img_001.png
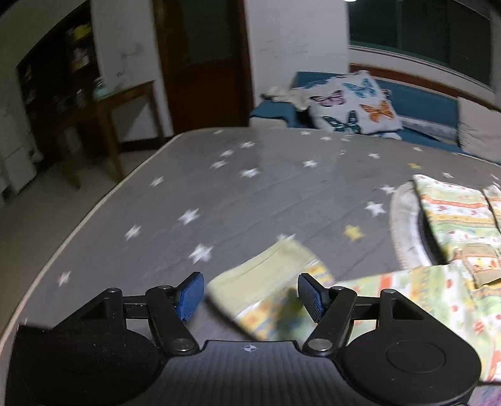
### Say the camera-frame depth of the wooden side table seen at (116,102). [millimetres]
1543 millimeters

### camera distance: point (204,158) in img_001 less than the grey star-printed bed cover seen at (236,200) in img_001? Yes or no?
No

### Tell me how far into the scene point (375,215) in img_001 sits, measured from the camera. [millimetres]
257 millimeters

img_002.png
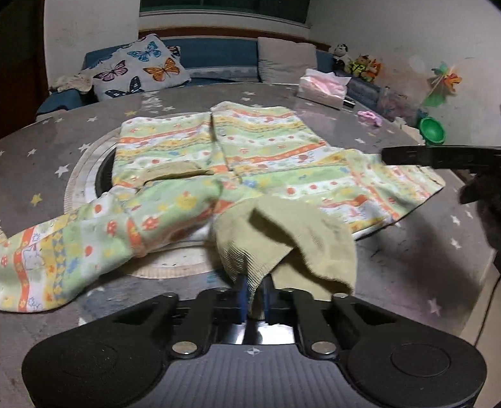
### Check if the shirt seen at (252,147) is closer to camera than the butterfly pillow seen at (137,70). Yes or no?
Yes

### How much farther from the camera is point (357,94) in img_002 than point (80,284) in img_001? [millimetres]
1719 millimeters

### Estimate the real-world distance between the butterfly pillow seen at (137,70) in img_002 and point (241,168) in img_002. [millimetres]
1380 millimeters

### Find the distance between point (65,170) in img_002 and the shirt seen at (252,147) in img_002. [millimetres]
274 millimeters

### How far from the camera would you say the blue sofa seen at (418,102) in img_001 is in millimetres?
1361 millimeters

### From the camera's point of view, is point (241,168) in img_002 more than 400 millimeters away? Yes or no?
No

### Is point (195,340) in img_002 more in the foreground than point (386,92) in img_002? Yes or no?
Yes

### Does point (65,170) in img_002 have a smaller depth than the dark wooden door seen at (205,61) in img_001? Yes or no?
Yes

